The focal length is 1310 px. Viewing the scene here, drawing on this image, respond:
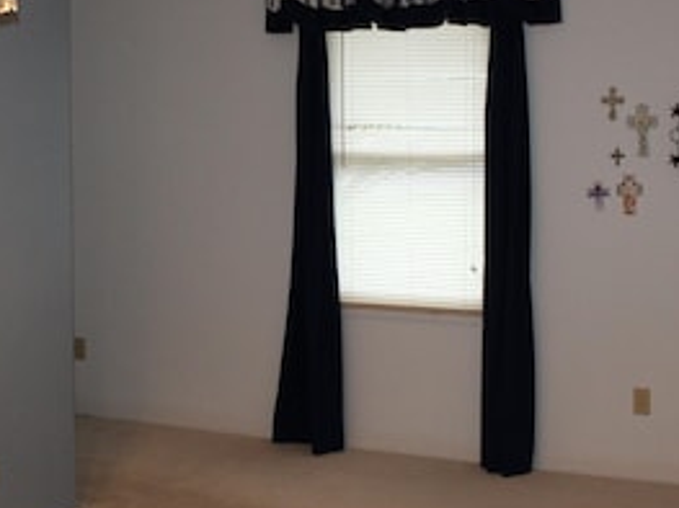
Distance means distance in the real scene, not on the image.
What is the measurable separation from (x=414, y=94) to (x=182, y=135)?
3.94 feet

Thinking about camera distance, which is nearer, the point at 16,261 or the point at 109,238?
the point at 16,261

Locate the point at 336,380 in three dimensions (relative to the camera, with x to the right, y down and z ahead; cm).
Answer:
(-1, 56, 594)

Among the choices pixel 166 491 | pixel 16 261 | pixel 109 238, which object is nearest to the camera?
pixel 16 261

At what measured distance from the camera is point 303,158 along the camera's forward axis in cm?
586

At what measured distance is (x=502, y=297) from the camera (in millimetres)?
5598

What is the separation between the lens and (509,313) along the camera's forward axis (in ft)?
18.3

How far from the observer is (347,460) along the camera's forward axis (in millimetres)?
5864

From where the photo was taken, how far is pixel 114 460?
584cm

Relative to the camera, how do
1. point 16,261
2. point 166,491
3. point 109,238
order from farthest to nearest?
1. point 109,238
2. point 166,491
3. point 16,261

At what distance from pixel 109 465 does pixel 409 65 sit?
2.19 meters

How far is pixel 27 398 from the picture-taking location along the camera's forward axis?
468 cm

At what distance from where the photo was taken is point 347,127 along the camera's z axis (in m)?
5.93

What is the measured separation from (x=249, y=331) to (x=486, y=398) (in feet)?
3.96

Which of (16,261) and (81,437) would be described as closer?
(16,261)

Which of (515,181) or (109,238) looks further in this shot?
(109,238)

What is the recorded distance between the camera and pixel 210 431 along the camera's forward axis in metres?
6.31

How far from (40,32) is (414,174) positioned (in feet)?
6.35

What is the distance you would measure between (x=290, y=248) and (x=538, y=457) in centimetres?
144

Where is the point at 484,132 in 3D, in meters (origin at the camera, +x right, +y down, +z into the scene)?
(0.62, -0.52, 5.63)

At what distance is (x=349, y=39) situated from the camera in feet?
19.3

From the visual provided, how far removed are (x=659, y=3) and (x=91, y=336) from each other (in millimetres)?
3193

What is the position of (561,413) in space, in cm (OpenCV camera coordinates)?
(94, 67, 568)
